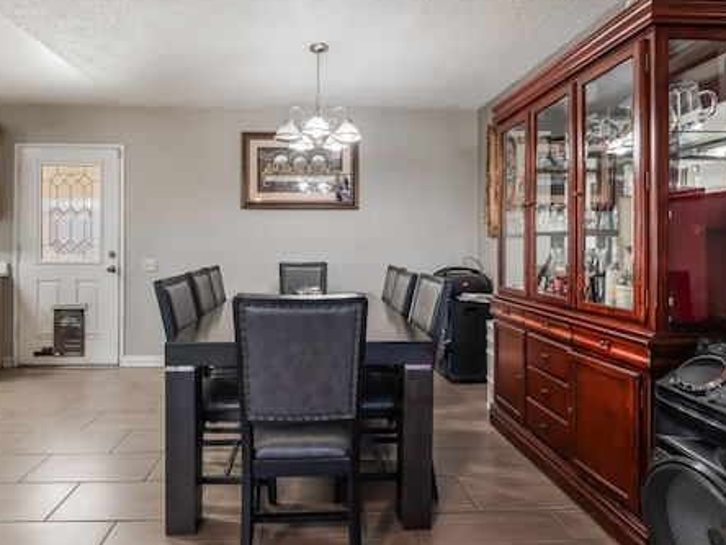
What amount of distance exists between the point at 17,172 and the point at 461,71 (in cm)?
418

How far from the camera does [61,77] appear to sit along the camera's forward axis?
3659 millimetres

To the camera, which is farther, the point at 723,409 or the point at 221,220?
the point at 221,220

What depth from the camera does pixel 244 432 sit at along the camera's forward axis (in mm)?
1670

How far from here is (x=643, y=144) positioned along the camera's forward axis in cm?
188

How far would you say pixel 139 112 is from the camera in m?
4.46

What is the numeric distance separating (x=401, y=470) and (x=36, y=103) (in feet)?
15.2

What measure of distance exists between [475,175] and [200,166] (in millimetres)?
2719

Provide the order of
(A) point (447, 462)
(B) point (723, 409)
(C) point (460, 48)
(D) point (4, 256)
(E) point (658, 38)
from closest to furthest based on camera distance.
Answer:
1. (B) point (723, 409)
2. (E) point (658, 38)
3. (A) point (447, 462)
4. (C) point (460, 48)
5. (D) point (4, 256)

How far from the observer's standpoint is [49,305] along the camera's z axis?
4.47 m

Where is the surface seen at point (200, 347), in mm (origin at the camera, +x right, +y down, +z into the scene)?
(-636, 289, 1846)

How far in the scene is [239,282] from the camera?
463 centimetres

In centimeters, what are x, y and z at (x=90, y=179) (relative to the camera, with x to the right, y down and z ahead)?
(-265, -91, 445)

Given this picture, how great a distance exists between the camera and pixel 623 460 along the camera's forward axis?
200cm

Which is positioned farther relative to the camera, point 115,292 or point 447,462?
point 115,292

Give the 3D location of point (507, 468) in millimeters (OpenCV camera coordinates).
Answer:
(753, 1031, 2676)

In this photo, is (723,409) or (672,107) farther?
(672,107)

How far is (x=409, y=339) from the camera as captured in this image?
2.02m

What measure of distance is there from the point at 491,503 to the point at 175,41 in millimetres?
3208

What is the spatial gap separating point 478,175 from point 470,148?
29 centimetres

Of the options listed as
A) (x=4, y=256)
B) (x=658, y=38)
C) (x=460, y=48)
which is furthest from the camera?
(x=4, y=256)

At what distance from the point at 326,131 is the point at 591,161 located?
4.81ft

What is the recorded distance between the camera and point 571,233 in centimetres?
239
